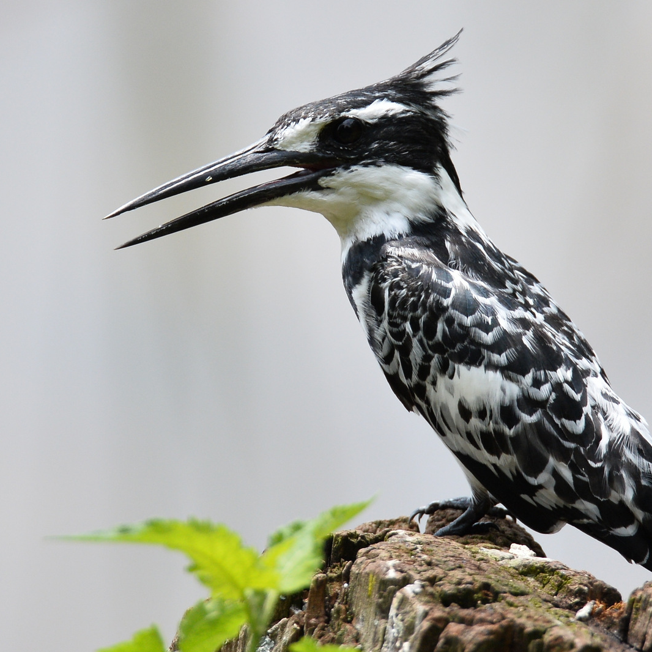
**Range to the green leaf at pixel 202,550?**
267 mm.

